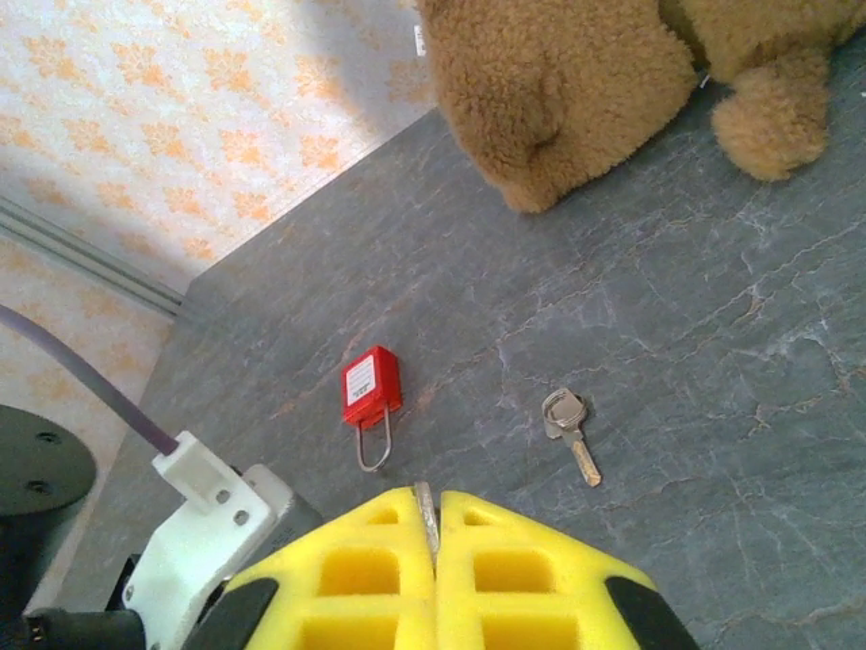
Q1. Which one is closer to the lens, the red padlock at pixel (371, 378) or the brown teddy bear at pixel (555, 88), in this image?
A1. The brown teddy bear is in front.

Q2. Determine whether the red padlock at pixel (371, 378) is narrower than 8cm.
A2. Yes.

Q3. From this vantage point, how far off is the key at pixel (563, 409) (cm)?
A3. The camera is 26.6cm from the key at pixel (563, 409).

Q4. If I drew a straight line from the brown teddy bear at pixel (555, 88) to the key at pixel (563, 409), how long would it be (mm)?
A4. Roughly 165mm.

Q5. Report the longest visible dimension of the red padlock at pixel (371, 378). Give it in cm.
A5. Best guess, 8.3cm.

